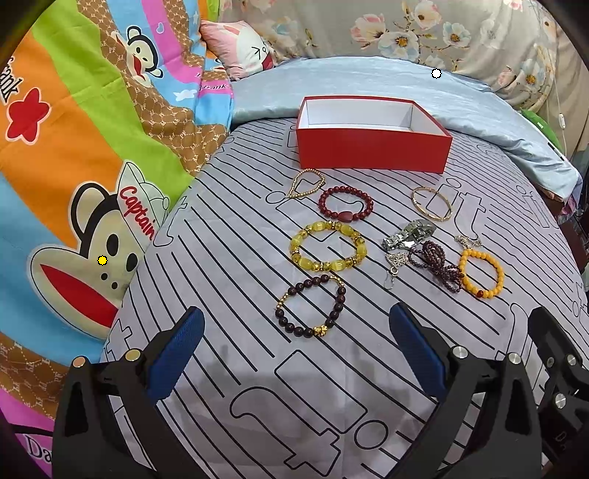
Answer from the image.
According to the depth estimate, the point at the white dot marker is 73.9 centimeters from the camera.
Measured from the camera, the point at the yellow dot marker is 19.1 centimeters away.
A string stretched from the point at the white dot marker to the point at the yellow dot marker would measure 138.6 centimeters.
